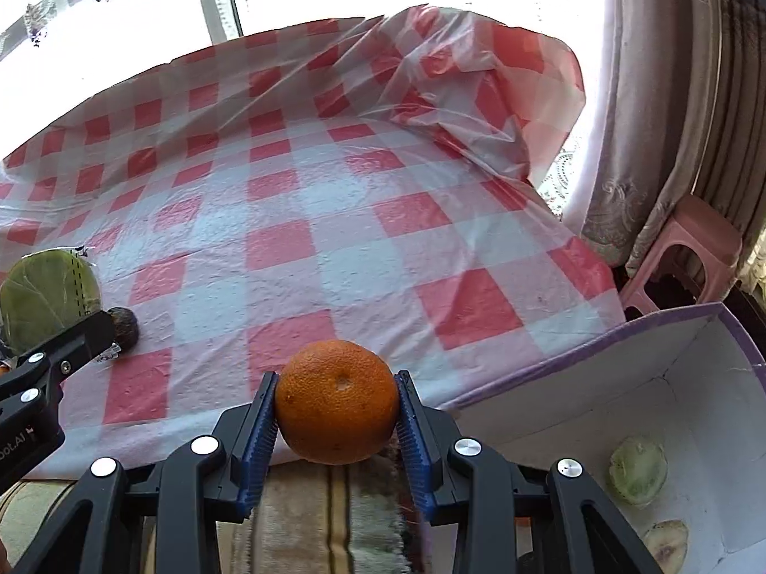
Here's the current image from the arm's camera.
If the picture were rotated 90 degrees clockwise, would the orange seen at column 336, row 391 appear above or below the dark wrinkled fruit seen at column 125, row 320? below
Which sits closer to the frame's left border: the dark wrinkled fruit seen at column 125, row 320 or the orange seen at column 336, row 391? the dark wrinkled fruit
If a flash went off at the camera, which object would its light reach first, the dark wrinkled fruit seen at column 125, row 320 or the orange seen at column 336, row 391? the orange
